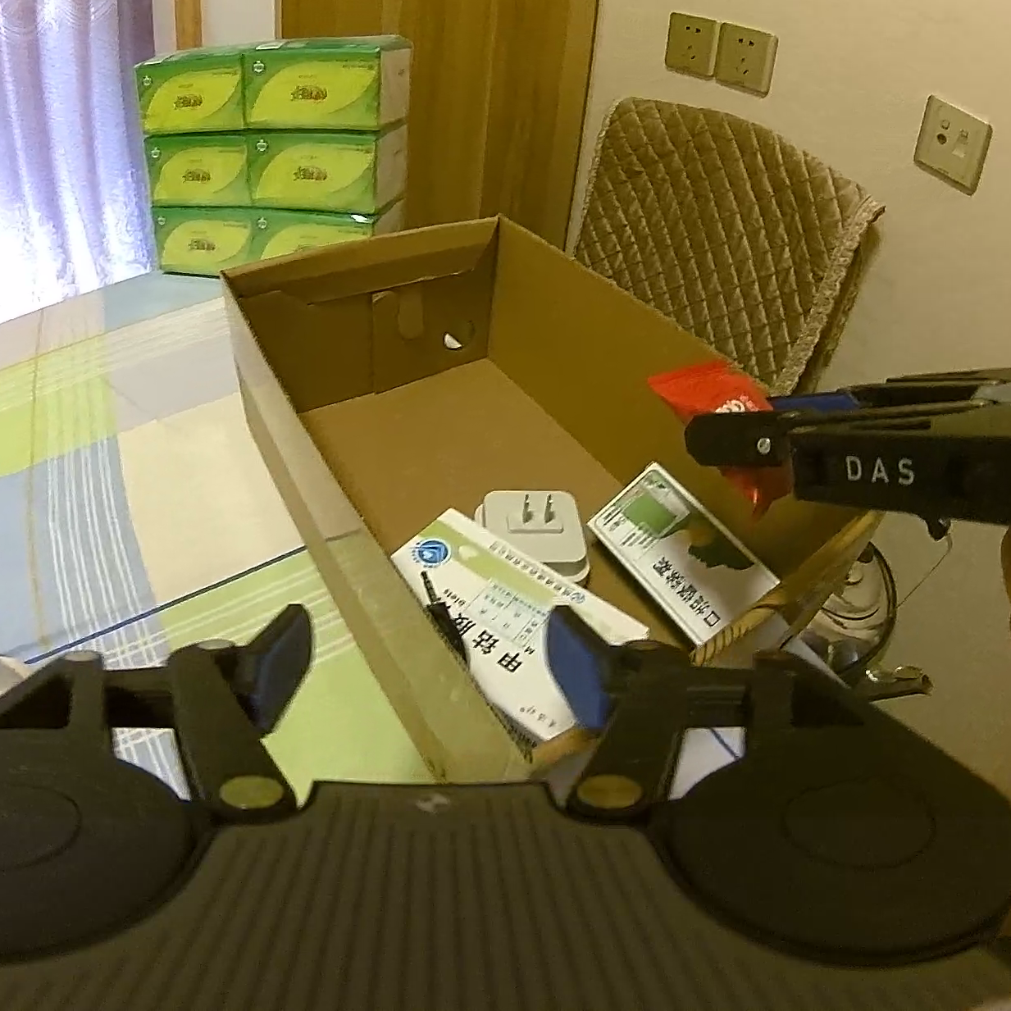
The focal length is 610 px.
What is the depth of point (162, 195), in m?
0.561
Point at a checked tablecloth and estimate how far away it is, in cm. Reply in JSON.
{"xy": [36, 454], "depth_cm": 41.0}
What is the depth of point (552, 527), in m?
0.339
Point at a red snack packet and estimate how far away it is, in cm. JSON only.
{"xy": [708, 393], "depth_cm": 21.5}
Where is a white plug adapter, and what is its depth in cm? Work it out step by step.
Location: (536, 520)
Edge pixels: (493, 491), (587, 548)
Size in pixels = √((587 - 493)² + (548 - 491)²) = 110 px
Real size ≈ 6.4 cm
Distance = focal length × real size / size in pixels = 610 × 6.4 / 110 = 35.5 cm
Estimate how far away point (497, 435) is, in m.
0.446
